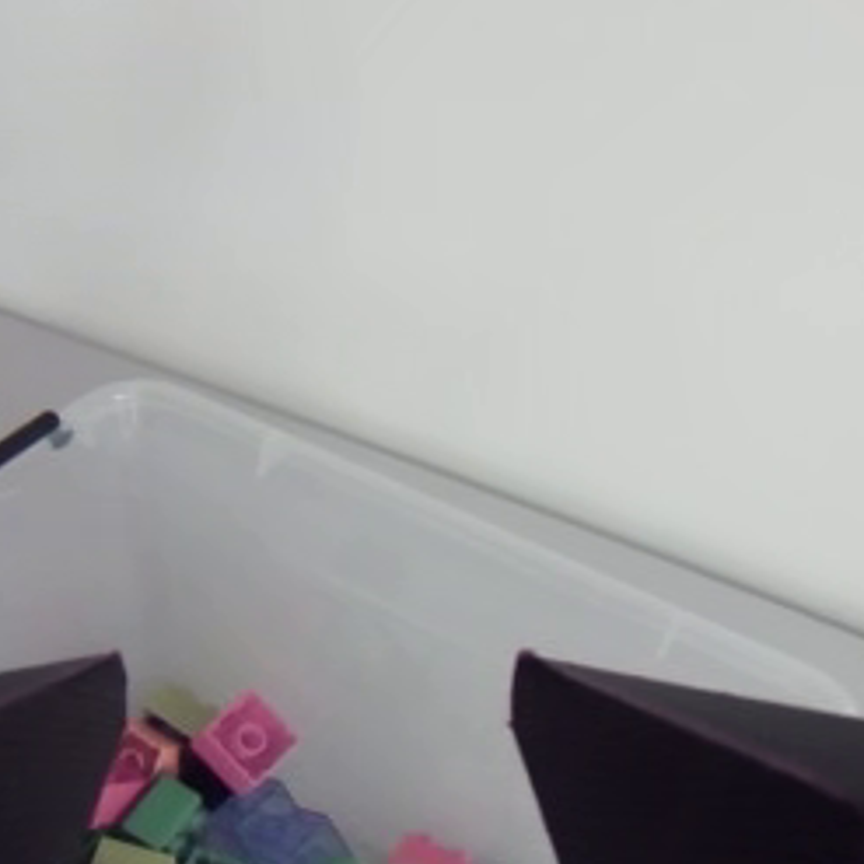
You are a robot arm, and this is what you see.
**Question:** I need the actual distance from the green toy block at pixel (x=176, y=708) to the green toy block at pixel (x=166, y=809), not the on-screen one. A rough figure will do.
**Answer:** Looks like 2 inches.

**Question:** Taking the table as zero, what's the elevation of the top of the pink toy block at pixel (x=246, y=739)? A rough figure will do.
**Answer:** It reaches 2 inches.

